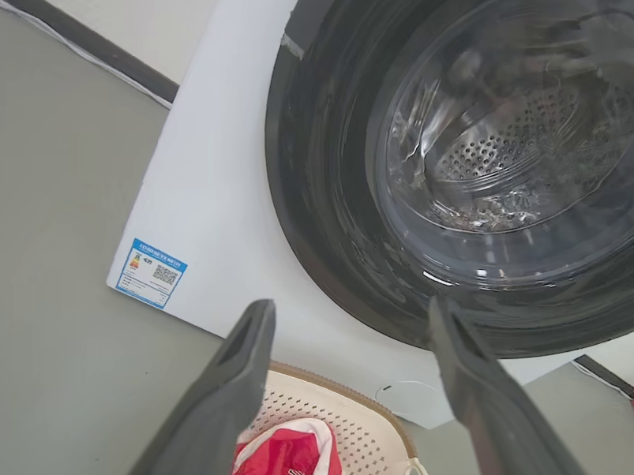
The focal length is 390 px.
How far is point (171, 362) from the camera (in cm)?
53.5
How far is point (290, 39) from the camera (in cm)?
30.6
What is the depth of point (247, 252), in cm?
46.7
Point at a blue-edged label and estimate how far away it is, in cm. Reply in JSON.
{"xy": [155, 271], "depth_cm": 49.7}
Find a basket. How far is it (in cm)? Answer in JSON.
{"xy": [379, 460], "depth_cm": 53.5}
